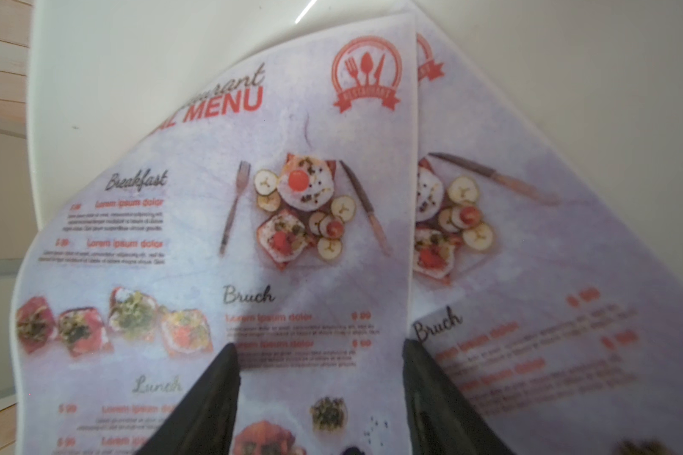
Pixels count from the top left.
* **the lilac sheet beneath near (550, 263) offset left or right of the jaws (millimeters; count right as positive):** 53
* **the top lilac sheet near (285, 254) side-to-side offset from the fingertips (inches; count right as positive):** -0.7
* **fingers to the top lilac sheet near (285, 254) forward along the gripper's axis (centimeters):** 1.3
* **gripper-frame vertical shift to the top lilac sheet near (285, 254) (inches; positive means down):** -1.2
